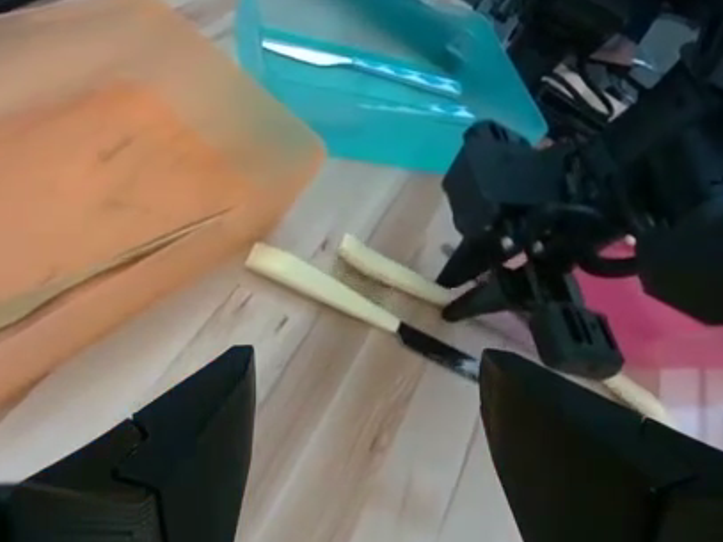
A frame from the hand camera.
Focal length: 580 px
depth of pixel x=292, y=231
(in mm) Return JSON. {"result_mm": 403}
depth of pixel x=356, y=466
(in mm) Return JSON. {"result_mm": 319}
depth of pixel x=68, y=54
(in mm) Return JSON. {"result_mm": 377}
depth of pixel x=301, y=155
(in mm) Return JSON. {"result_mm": 378}
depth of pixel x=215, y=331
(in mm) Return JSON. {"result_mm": 331}
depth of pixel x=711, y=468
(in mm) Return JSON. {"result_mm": 65}
